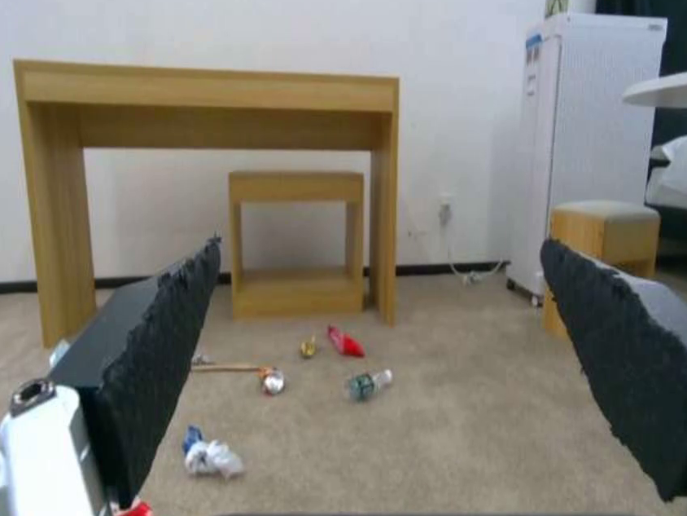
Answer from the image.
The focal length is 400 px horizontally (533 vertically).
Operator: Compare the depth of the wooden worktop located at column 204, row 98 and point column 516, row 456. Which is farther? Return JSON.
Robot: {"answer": "wooden worktop located at column 204, row 98"}
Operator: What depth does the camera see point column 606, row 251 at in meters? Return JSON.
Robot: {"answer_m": 1.41}
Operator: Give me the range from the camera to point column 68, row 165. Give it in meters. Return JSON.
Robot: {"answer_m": 1.59}
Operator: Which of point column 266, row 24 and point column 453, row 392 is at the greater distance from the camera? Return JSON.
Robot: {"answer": "point column 266, row 24"}
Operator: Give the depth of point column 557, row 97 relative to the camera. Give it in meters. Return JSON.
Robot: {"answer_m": 1.72}
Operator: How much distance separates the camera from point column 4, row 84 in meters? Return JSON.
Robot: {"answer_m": 1.85}
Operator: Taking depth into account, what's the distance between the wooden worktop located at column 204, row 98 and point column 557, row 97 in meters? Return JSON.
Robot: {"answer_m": 1.50}
